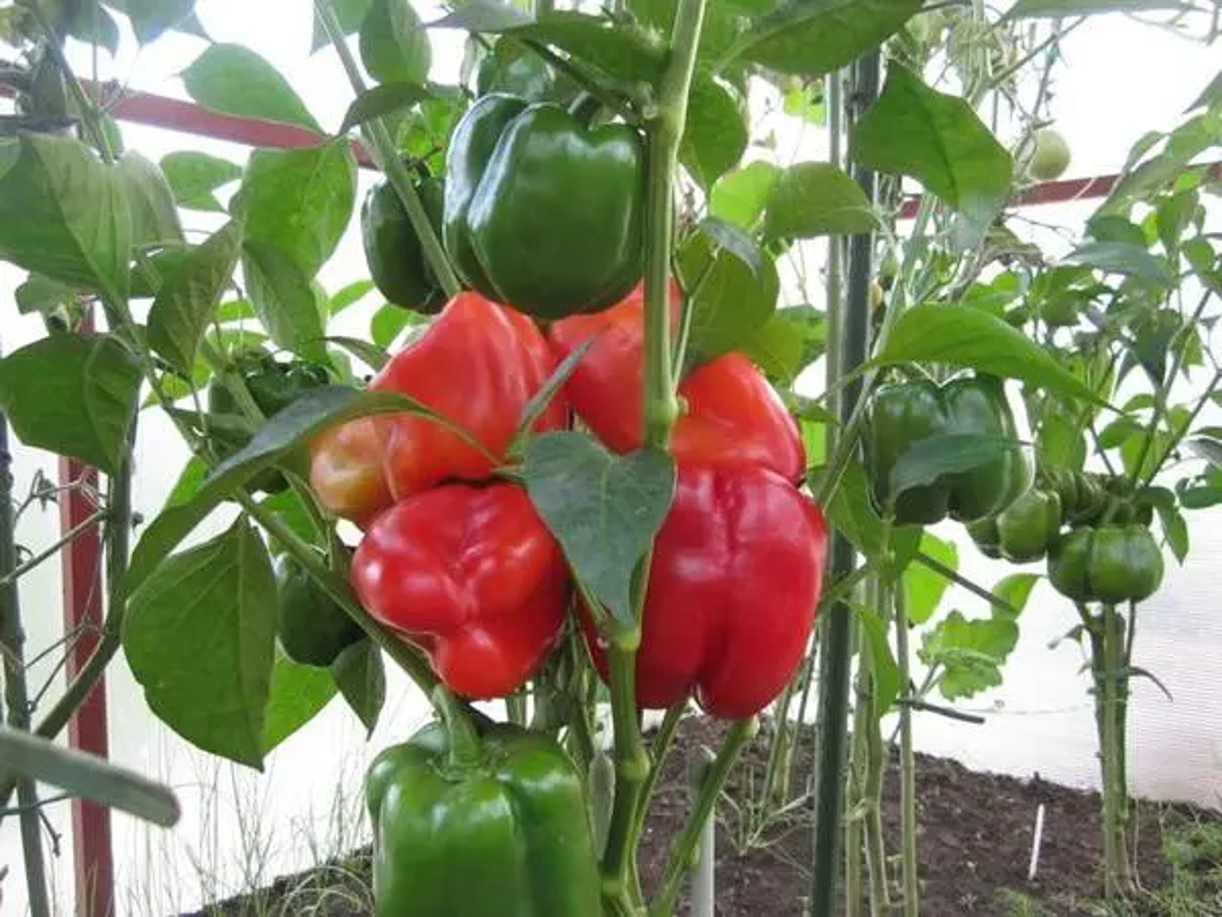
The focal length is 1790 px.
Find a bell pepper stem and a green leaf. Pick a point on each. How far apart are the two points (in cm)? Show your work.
Bell pepper stem: at (457, 732), depth ≈ 66.2 cm
Green leaf: at (208, 642), depth ≈ 70.8 cm
Gap in the image plane ≈ 10.6 cm
Depth gap = 70.8 − 66.2 = 4.6 cm
Total distance = √(gap in the image plane² + depth gap²) = √(10.6² + 4.6²) = 11.6 cm
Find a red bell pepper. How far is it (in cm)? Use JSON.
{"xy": [728, 591], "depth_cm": 68.1}
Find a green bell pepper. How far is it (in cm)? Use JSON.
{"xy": [544, 206], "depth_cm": 61.2}
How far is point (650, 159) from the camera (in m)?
0.617
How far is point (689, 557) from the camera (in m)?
0.680
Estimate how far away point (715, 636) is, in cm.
68.5
